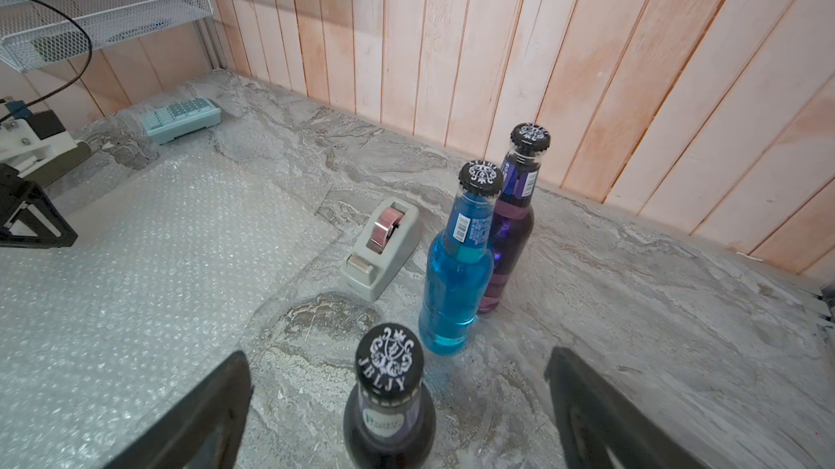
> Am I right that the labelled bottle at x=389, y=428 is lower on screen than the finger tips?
yes
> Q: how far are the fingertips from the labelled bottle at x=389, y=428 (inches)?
around 2.6 inches
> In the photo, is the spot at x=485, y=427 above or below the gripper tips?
below
